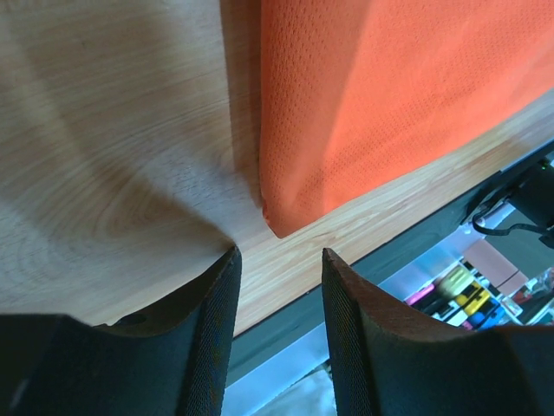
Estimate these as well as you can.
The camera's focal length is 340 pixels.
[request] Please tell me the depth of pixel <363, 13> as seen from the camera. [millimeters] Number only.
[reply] 77
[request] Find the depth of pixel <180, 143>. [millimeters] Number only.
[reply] 89
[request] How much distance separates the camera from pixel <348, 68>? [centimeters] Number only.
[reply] 8.7
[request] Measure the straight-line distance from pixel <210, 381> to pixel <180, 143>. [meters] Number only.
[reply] 0.062
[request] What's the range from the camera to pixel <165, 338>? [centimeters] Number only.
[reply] 5.5
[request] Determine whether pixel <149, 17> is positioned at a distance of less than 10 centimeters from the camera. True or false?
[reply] True
